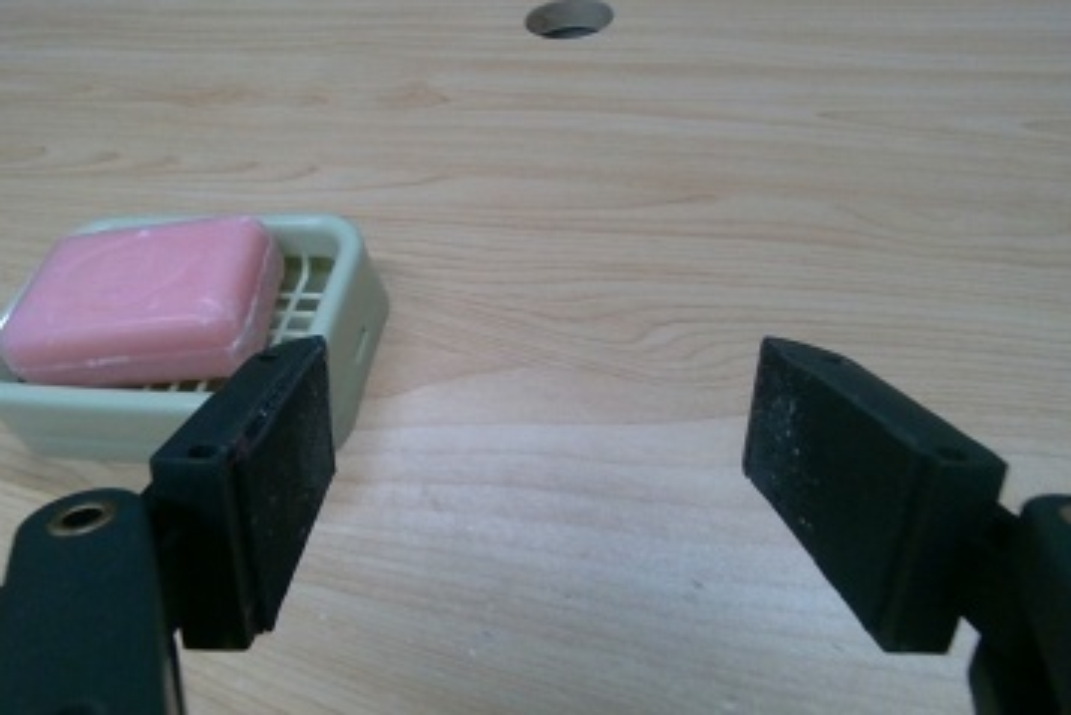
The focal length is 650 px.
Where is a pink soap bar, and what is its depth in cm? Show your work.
Position in the image: (145, 303)
Edge pixels: (10, 314), (275, 293)
Size in the image = √((275 - 10)² + (314 - 293)²) = 266 px
Actual size ≈ 8.0 cm
Distance from the camera = focal length × actual size / size in the image = 650 × 8.0 / 266 = 19.5 cm
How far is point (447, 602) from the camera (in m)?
0.172
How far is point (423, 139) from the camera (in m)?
0.309
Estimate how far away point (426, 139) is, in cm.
30.9
